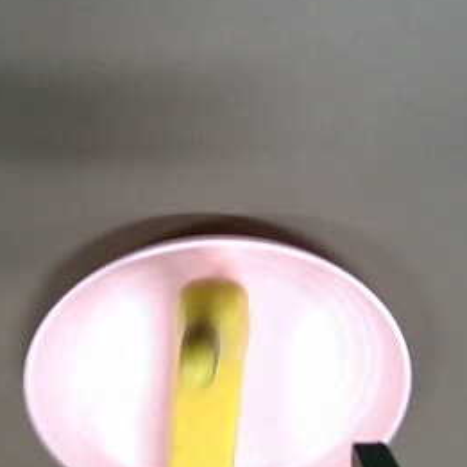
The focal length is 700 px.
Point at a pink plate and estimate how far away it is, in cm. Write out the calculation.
Position in the image: (328, 362)
Opposite edges: (25, 376), (410, 376)
Apparent size = 410 - 25 = 385 px
True size ≈ 19.6 cm
Distance from the camera = focal length · true size / apparent size = 700 · 19.6 / 385 = 35.6 cm
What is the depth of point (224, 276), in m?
0.337
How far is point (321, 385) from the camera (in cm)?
37.1
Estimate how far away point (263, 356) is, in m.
0.362
